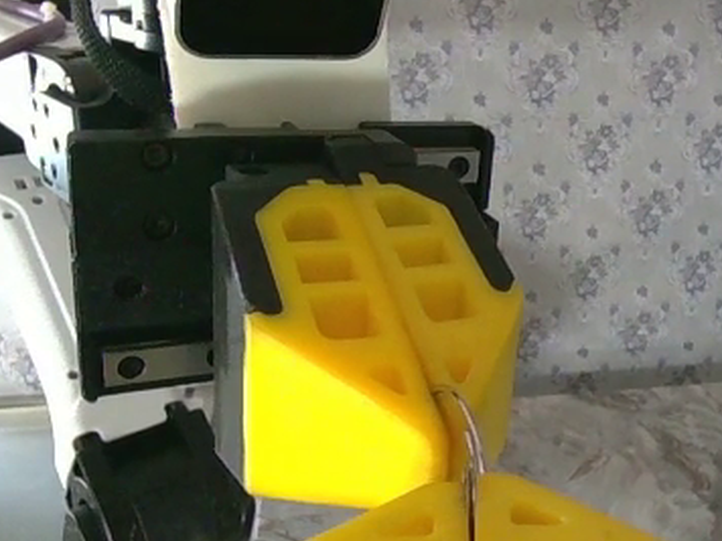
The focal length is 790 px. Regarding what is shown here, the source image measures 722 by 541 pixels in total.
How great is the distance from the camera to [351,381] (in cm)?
12.2

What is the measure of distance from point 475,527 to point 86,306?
12.1cm

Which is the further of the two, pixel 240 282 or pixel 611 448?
pixel 611 448

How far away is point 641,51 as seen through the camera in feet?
2.255

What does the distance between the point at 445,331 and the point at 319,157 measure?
2.41 inches

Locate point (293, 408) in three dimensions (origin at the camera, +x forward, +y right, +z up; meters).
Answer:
(0.129, -0.010, -0.022)

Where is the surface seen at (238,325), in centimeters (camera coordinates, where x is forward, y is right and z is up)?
(13.6, -2.0, -0.9)

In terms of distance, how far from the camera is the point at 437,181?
166 mm

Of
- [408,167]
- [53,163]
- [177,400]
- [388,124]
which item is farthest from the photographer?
[177,400]

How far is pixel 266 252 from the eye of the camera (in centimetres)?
14.1

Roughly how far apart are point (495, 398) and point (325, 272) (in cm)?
3.7

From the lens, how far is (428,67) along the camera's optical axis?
2.250ft

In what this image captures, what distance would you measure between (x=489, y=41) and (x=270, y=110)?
0.536 metres

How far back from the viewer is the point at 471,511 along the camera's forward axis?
0.083 metres

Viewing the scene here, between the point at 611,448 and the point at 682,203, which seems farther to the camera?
the point at 682,203

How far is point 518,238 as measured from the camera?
748mm

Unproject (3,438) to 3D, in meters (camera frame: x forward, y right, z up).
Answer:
(0.712, -0.297, -0.140)

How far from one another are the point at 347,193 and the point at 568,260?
636mm

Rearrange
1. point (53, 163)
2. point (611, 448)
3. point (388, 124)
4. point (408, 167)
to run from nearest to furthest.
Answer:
1. point (408, 167)
2. point (388, 124)
3. point (53, 163)
4. point (611, 448)

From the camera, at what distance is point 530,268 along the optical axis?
76.1 centimetres

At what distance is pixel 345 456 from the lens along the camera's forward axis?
0.415ft

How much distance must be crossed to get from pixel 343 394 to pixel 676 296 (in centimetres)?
73.5

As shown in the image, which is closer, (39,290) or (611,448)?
(39,290)
